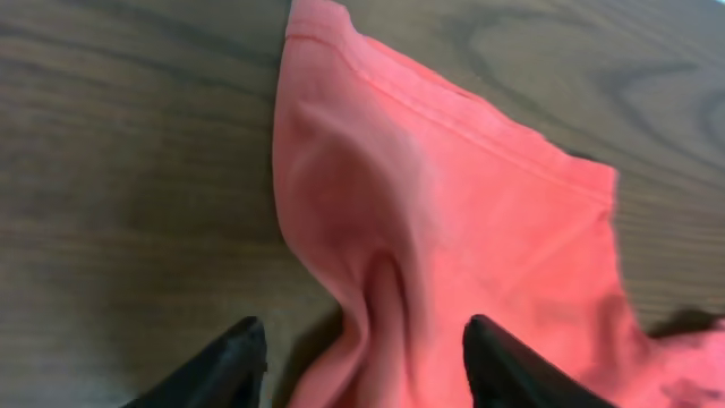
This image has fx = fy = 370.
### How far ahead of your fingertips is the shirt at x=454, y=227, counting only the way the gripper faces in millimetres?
76 mm.

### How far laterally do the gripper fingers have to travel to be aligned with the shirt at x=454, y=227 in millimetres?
Right by 42 mm.

